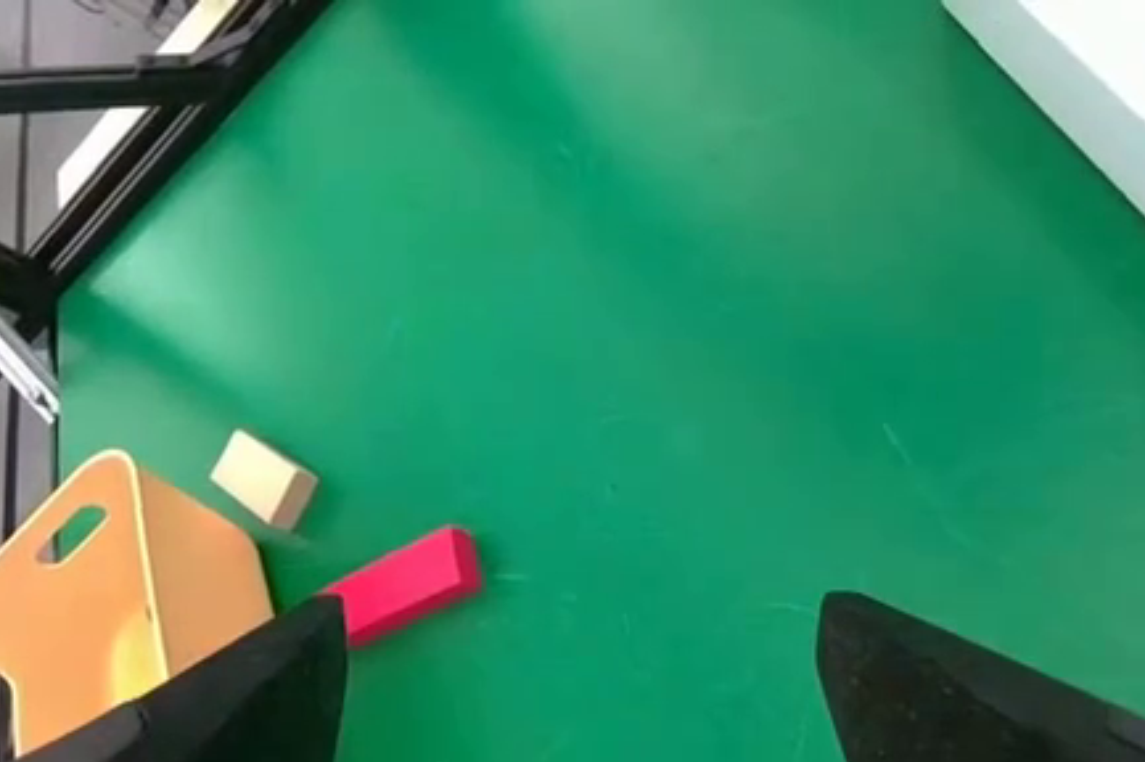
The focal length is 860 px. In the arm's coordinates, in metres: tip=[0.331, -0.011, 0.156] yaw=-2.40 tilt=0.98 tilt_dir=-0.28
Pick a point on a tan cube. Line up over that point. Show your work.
Tan cube: pixel (263, 482)
Spot straight below the gripper: (910, 754)
Error right in the picture ≈ -0.253 m
Error up in the picture ≈ 0.140 m
Picture right, in the arm's axes = (cos(yaw), sin(yaw)) = (cos(-2.40), sin(-2.40)) = (-0.737, -0.675)
Picture up, in the arm's axes = (-sin(yaw), cos(yaw)) = (0.675, -0.737)
Move = error right × picture right + error up × picture up = -0.253 × (-0.737, -0.675) + 0.140 × (0.675, -0.737) = (0.281, 0.068) m
Target = tip + move = (0.331, -0.011) + (0.281, 0.068) = (0.612, 0.057) m
Distance to move = √(0.281² + 0.068²) = 0.289 m
Lined up before the move (within 0.02 m)? 0.289 ≥ 0.02, so no
